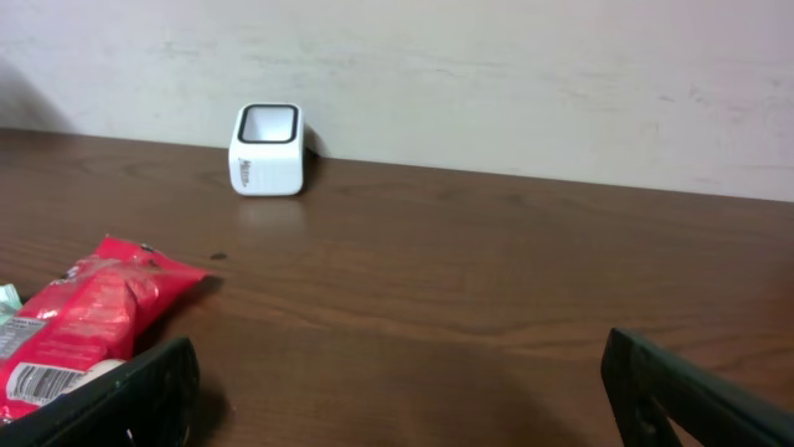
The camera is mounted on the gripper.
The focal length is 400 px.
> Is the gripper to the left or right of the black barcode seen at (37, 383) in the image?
right
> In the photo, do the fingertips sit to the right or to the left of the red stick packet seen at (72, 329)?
right
